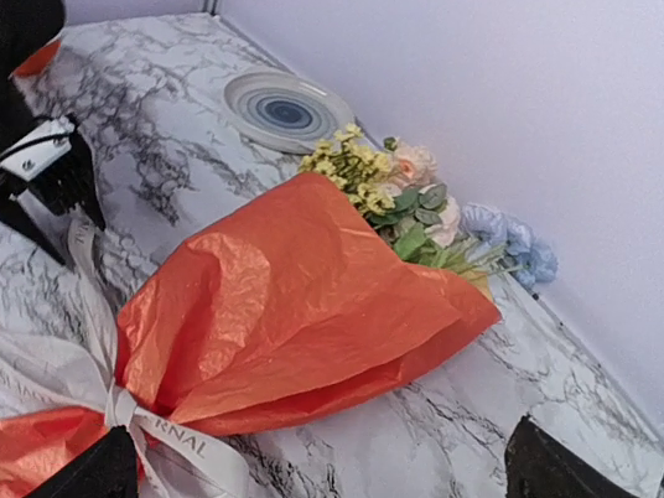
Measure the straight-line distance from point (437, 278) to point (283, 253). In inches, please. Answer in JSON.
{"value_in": 5}
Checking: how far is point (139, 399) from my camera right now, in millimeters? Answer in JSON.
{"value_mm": 233}
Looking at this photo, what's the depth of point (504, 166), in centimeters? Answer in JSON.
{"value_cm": 50}
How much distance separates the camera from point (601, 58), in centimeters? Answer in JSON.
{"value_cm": 37}
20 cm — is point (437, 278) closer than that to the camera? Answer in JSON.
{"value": false}
